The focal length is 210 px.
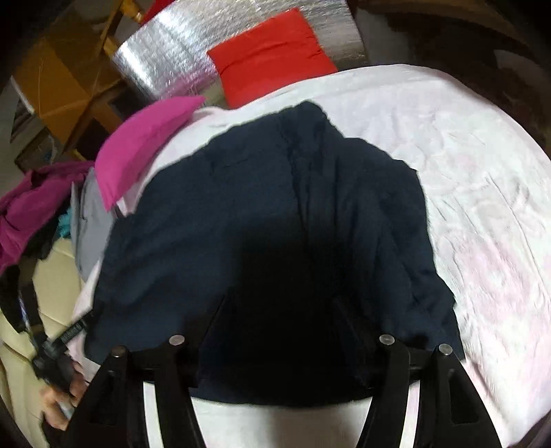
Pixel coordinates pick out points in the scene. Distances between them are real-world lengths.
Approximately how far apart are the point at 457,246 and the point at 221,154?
282mm

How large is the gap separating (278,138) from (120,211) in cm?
59.3

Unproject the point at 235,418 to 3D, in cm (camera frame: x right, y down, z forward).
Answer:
(-3.9, 15.8, 13.9)

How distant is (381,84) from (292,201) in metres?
0.37

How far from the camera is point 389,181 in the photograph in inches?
6.17

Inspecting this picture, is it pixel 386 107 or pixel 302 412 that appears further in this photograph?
pixel 386 107

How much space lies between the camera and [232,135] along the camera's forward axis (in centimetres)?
25.8

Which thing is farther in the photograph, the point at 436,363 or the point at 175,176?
the point at 175,176

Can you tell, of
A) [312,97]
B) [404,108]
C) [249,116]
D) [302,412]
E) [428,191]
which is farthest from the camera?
[249,116]

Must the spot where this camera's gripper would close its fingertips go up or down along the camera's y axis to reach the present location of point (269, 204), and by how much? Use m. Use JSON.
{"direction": "up", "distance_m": 0.072}

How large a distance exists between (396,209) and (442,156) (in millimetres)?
128

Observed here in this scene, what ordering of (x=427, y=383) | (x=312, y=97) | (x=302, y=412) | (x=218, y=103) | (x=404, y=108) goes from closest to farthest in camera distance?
1. (x=427, y=383)
2. (x=302, y=412)
3. (x=404, y=108)
4. (x=312, y=97)
5. (x=218, y=103)

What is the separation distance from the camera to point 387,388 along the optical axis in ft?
0.16

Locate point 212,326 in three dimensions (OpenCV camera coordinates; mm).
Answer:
(-30, 38, 88)

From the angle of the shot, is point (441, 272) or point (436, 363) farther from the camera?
point (441, 272)

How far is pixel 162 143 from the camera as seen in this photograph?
1.500 ft

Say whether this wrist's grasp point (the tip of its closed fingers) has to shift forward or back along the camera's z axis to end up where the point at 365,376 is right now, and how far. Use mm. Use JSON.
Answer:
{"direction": "back", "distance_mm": 68}

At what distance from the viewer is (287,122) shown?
0.783 feet

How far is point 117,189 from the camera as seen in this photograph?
1.359 feet

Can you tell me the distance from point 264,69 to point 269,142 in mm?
502

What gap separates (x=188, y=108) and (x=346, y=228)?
505 mm

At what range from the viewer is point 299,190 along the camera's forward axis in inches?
7.49

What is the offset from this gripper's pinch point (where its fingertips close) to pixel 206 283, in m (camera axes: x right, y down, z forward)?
(-0.065, 0.000, 0.049)

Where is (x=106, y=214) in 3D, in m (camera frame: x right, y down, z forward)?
(-0.555, -0.089, 0.513)

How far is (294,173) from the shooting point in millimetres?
202

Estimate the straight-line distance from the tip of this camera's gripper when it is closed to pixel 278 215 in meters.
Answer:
0.08

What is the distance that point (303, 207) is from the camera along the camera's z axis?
179 mm
